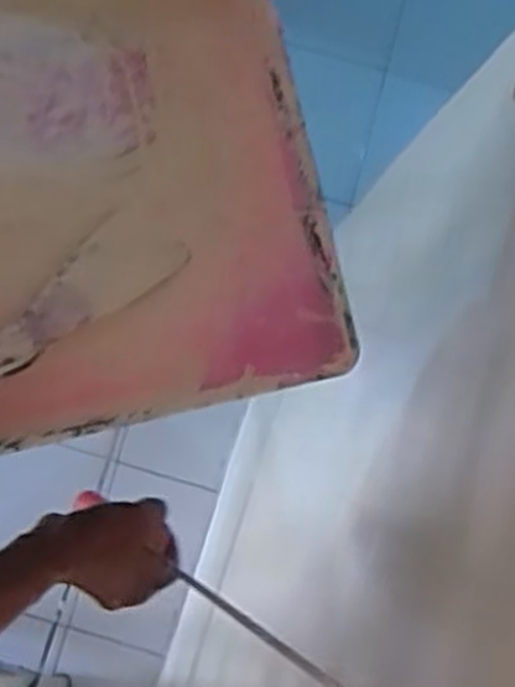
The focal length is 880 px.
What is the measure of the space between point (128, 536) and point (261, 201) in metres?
0.253

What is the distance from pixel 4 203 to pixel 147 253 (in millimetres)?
91

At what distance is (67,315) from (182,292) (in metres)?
0.081

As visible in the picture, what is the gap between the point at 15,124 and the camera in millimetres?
512

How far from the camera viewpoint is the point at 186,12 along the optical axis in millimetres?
558

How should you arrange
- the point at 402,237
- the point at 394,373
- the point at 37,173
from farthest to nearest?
the point at 402,237
the point at 394,373
the point at 37,173

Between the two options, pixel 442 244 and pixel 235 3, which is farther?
pixel 442 244

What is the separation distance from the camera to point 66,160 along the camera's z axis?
0.523m

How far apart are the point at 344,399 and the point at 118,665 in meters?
1.460

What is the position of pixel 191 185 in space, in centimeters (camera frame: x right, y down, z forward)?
(-4.1, -9.8, 53.6)

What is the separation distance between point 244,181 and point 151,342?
4.50 inches

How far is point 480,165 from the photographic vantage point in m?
0.914

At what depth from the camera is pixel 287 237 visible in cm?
54.2

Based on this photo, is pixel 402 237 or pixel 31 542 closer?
pixel 31 542

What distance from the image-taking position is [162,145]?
0.536m

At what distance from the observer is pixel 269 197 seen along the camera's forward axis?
0.539 m

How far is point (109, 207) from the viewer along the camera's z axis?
1.728 feet

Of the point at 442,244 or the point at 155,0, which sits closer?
the point at 155,0

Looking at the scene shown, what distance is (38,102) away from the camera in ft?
1.698

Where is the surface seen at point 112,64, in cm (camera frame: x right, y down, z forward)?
(-9.1, -17.4, 53.4)

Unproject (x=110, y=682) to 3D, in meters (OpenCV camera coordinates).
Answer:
(-0.353, 0.801, 2.170)

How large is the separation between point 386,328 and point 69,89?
51.4cm

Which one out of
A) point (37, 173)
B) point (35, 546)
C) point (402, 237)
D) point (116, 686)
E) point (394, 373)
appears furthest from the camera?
point (116, 686)
